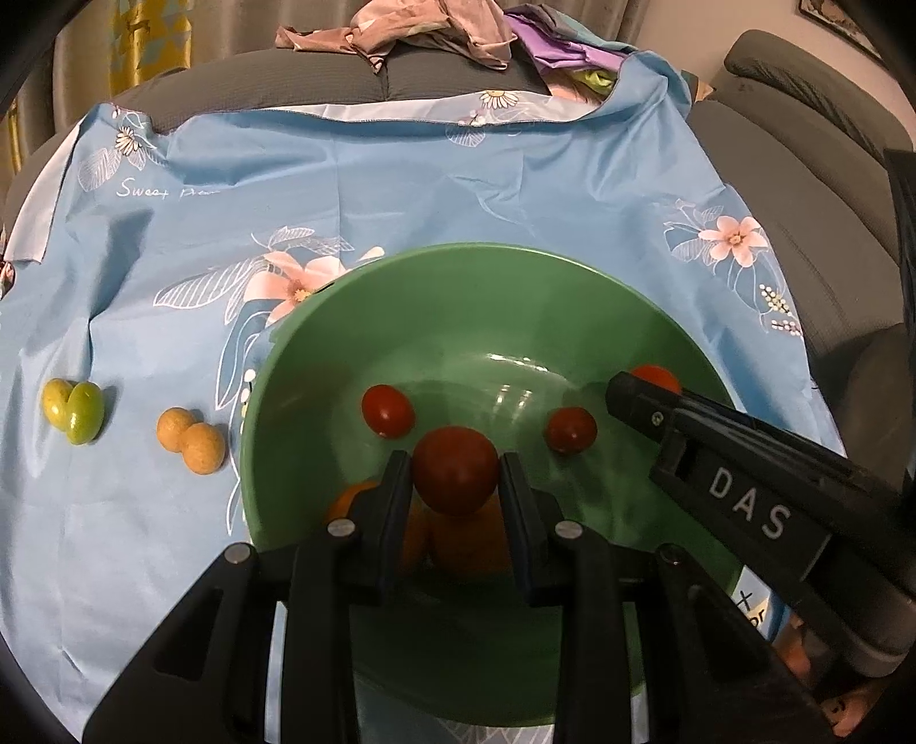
Operator: The red tomato located at (x=389, y=414) — how wide is it in reality, in cm?
Robot: 3.0
Operator: For the red tomato located at (x=389, y=414) and the green bowl located at (x=491, y=337), whose distance to the camera is larger?
Robot: green bowl
Operator: Looking at this photo, is the tan fruit located at (x=201, y=440) or the brownish round fruit located at (x=456, y=463) farther from where the picture was taken?
Robot: tan fruit
